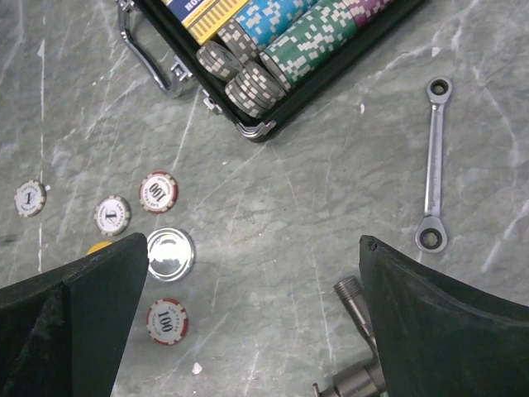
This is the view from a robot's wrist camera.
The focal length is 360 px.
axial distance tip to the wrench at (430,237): 72 millimetres
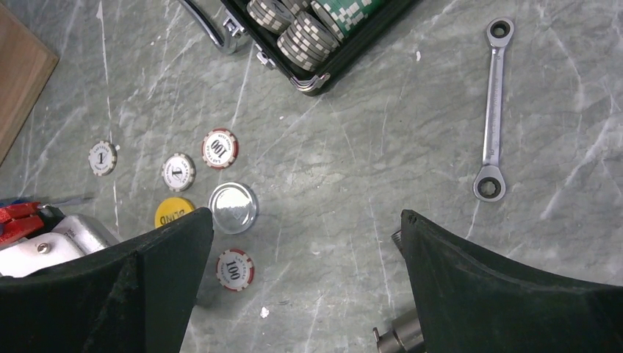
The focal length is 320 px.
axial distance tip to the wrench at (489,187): 68 millimetres
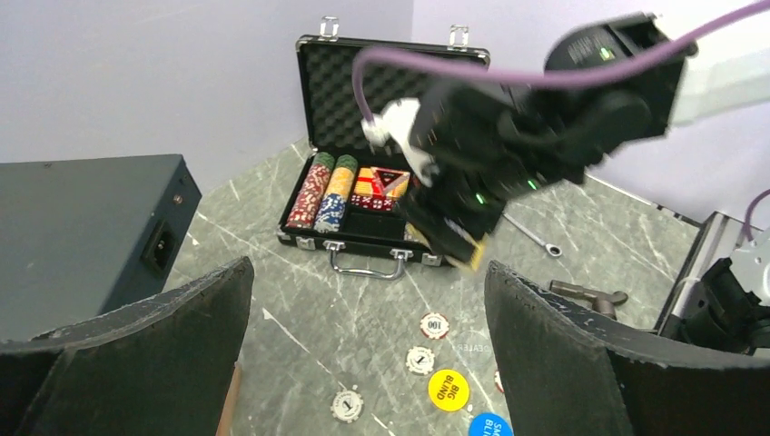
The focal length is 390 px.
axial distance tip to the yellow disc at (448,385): 68 millimetres
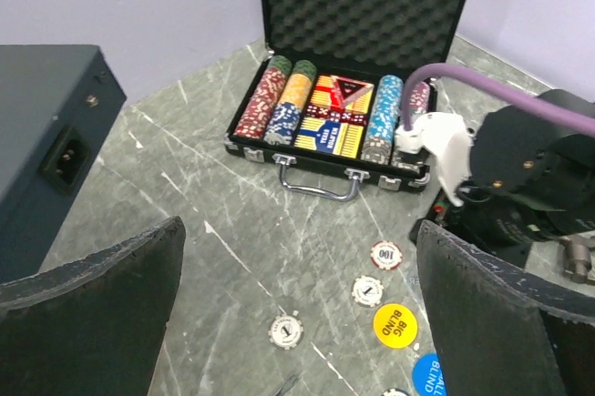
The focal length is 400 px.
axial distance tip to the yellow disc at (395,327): 73 millimetres
